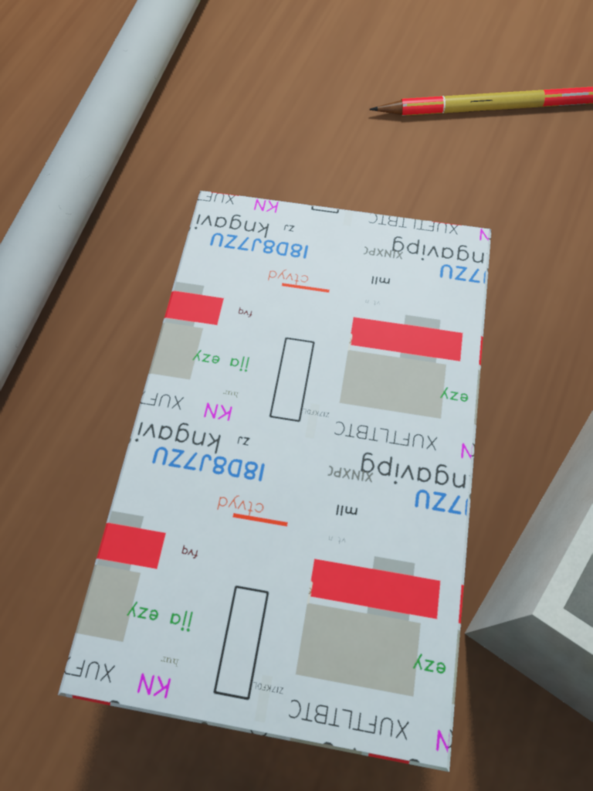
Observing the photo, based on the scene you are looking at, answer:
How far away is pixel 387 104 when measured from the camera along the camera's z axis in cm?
31.5

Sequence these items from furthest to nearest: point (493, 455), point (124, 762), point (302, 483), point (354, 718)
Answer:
point (493, 455)
point (124, 762)
point (302, 483)
point (354, 718)

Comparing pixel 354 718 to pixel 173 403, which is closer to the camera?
pixel 354 718

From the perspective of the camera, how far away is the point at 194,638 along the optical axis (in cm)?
17.1

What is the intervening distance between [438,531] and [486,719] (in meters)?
0.083

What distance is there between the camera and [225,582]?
0.579 feet

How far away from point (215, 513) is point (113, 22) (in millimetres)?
283

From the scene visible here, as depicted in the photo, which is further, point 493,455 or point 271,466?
point 493,455

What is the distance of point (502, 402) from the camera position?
0.862 feet

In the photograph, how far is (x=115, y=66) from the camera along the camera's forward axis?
29.9 cm

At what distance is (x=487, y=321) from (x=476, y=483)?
69mm

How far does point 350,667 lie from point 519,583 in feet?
0.196

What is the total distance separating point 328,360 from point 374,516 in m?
0.048

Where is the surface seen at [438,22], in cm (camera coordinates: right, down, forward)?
(7.1, -18.8, 34.2)

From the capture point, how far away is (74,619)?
0.768 feet

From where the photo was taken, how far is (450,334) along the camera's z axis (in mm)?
203

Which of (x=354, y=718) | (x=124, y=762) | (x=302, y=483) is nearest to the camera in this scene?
(x=354, y=718)

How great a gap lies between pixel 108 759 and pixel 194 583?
86 mm

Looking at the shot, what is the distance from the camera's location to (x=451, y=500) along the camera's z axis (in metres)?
0.184

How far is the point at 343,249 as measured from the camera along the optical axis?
0.707ft

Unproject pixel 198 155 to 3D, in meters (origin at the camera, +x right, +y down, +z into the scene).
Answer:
(-0.045, -0.110, 0.312)

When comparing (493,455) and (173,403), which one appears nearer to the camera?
(173,403)

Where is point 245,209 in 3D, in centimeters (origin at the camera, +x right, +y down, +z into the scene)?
(-1.7, -6.1, 22.2)
